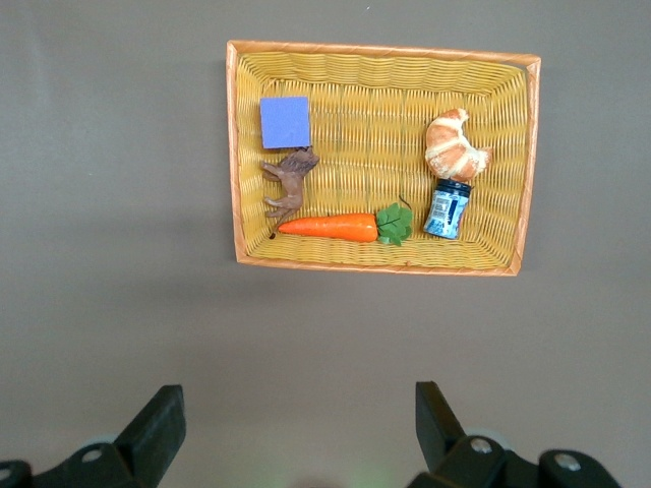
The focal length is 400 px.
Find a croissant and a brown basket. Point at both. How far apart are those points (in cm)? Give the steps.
Croissant: pixel (453, 160), depth ≈ 52.4 cm
Brown basket: pixel (376, 97), depth ≈ 54.8 cm
Difference in the image plane ≈ 13.6 cm
Depth difference = 54.8 - 52.4 = 2.4 cm
Straight-line distance = sqrt(difference in the image plane^2 + depth difference^2) = sqrt(13.6^2 + 2.4^2) = 13.8 cm
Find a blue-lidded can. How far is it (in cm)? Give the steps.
Location: (451, 197)
Opposite edges: (439, 236), (455, 181)
Apparent size = sqrt((455 - 439)^2 + (236 - 181)^2) = 57 px
Real size ≈ 7.8 cm
Distance from the camera = focal length * real size / apparent size = 400 * 7.8 / 57 = 54.7 cm
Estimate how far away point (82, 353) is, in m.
0.622
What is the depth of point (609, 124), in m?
0.563
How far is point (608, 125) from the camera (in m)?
0.563
